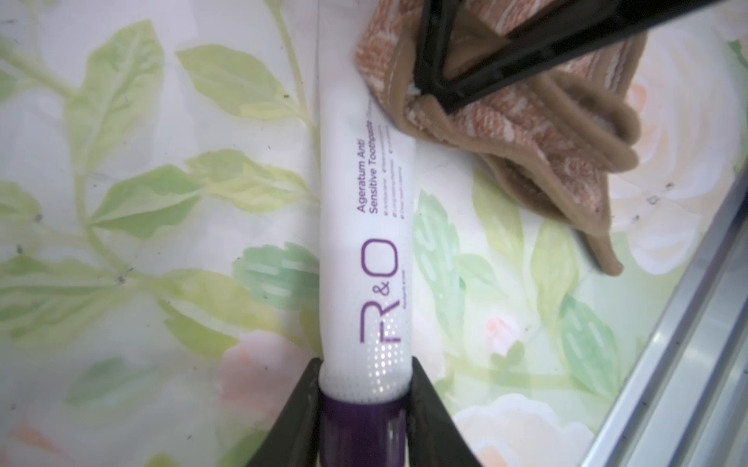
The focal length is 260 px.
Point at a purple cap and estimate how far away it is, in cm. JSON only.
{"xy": [362, 429], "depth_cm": 7.2}
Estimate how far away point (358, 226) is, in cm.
8.8
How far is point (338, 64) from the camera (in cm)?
10.6
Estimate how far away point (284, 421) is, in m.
0.068
